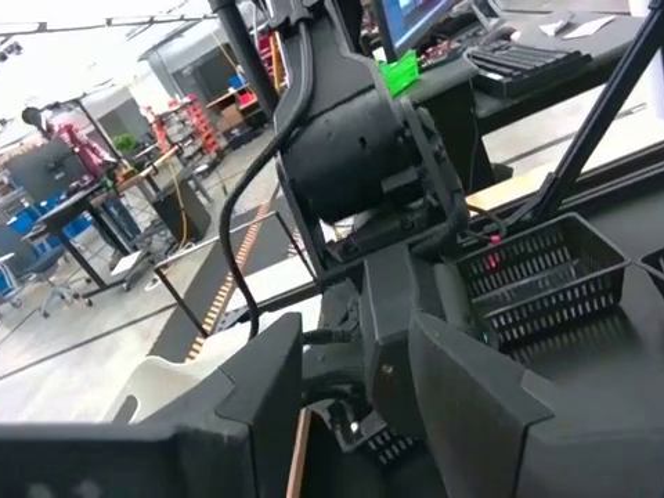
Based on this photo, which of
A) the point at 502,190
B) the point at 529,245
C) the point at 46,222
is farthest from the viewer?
the point at 46,222

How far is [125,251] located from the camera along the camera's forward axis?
4222 mm

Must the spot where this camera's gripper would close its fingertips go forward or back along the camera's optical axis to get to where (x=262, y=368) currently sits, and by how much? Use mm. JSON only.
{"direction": "back", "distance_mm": 35}

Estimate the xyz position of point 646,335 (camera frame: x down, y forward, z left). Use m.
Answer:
(0.074, 0.388, -0.268)

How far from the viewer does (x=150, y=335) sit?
9.912 feet

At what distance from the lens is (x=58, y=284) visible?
14.686 feet

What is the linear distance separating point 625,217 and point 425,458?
36.2cm

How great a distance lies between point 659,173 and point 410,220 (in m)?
0.476

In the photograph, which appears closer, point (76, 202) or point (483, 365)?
point (483, 365)

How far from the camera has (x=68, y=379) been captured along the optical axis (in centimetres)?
304.4

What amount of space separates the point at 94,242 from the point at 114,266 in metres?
0.599

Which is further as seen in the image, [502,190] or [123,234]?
[123,234]

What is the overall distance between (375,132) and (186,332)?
2825 millimetres

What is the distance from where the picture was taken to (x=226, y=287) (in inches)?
122.06

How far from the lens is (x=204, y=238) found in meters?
4.092

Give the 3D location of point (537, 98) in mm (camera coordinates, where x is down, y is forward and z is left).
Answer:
(-281, 849, -383)

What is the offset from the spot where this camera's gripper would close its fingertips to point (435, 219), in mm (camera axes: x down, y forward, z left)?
(-35, 112, -44)

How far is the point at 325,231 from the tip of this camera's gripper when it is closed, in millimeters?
138

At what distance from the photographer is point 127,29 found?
189.32 inches

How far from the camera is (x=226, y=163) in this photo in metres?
5.111

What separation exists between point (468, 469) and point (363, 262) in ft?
0.492

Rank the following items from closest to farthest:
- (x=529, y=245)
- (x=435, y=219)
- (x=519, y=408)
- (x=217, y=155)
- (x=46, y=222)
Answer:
1. (x=519, y=408)
2. (x=435, y=219)
3. (x=529, y=245)
4. (x=46, y=222)
5. (x=217, y=155)

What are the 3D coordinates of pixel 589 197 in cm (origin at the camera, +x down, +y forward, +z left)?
(-6.4, 56.0, -31.7)

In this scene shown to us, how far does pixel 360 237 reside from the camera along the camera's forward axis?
0.740ft

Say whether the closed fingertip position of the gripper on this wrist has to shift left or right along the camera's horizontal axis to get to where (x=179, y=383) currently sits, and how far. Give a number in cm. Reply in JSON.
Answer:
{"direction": "left", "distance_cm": 18.0}

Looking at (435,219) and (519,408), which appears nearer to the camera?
(519,408)

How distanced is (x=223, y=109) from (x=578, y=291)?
5238 mm
